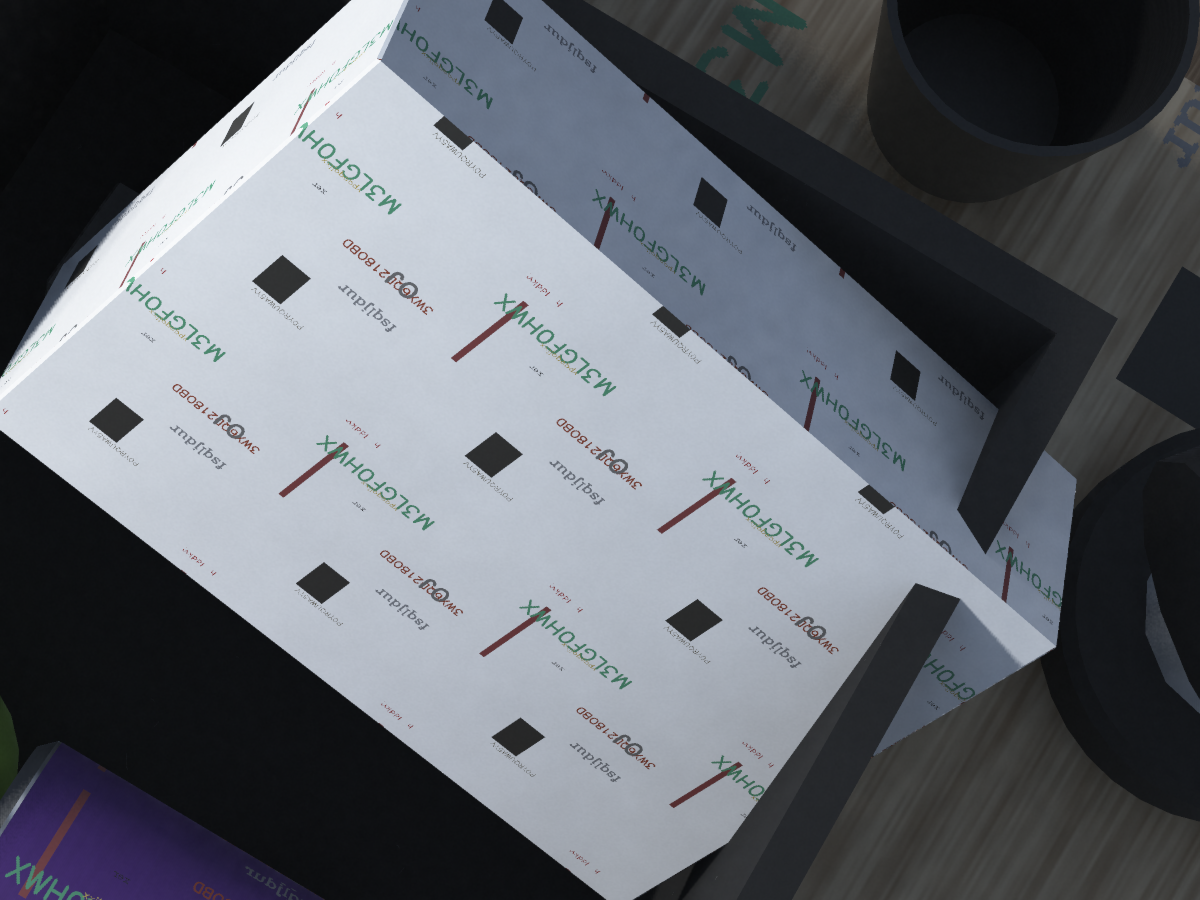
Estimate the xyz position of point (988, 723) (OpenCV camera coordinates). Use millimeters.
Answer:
(119, 84, 957)

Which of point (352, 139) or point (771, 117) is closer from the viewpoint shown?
point (352, 139)

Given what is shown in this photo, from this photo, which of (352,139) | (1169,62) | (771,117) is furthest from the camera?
(1169,62)

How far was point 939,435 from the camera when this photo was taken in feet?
2.469

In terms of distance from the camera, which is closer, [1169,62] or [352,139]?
[352,139]

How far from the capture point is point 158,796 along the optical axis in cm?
92.3

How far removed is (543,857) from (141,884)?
16.8 cm

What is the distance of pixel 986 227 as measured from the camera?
3.235 ft

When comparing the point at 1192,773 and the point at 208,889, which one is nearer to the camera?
the point at 208,889

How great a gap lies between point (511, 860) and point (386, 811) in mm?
40

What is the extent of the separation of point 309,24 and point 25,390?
0.153 metres

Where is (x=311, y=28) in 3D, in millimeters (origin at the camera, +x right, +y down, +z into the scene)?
(-79, -115, 853)

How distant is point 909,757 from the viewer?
37.48 inches

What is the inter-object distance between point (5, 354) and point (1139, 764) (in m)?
0.361

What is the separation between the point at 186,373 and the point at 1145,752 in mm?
336

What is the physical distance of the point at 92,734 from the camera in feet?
3.033

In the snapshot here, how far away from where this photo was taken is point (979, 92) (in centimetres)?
99.0

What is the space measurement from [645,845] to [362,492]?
130mm

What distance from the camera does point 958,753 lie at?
954mm

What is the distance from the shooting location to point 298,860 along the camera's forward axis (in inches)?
36.38

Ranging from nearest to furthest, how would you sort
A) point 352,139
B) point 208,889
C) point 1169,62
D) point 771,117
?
point 352,139, point 771,117, point 208,889, point 1169,62

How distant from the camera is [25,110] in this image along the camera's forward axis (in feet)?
3.022

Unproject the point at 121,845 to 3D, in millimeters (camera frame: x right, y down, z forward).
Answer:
(-123, 102, 802)
